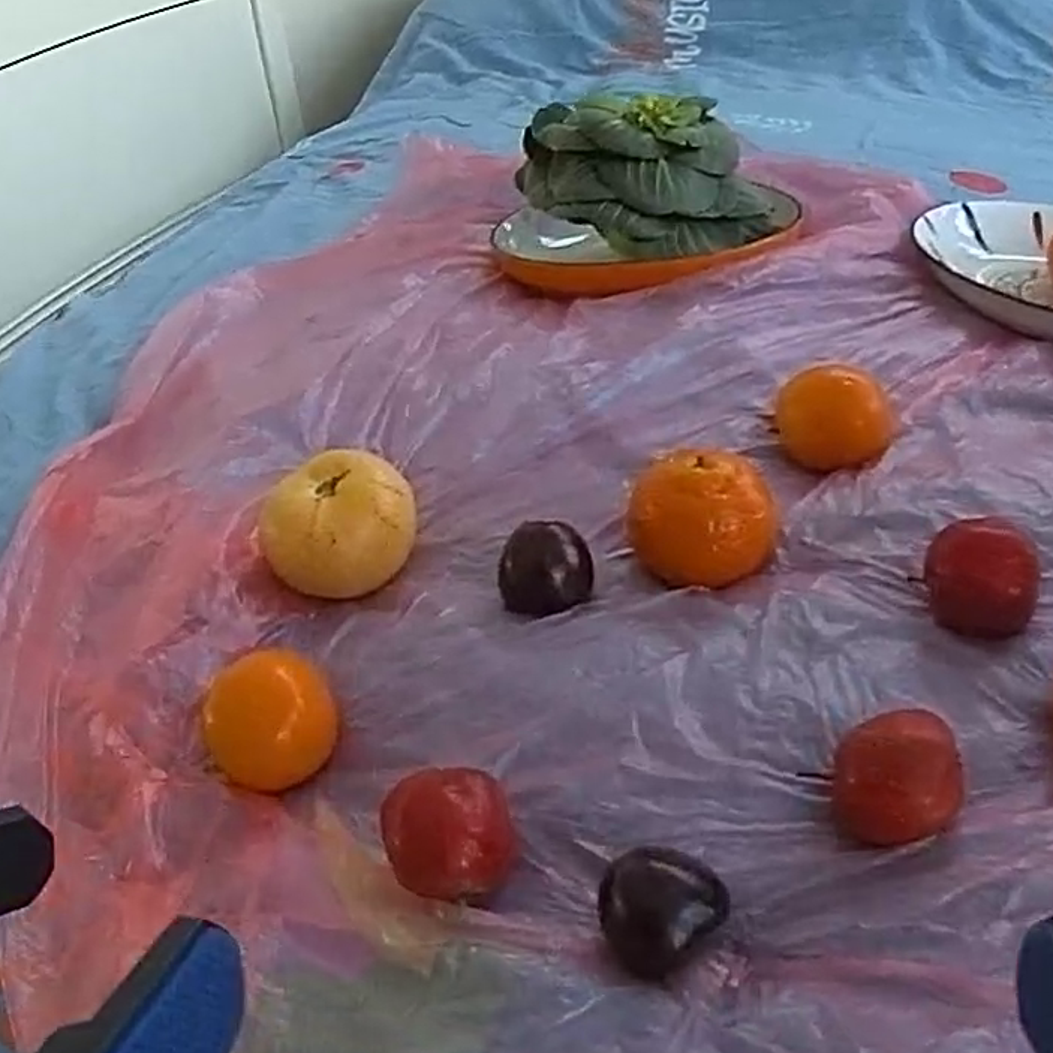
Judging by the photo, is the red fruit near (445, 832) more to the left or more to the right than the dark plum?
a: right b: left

b

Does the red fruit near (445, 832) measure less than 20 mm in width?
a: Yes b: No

b

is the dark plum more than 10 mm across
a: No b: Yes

b

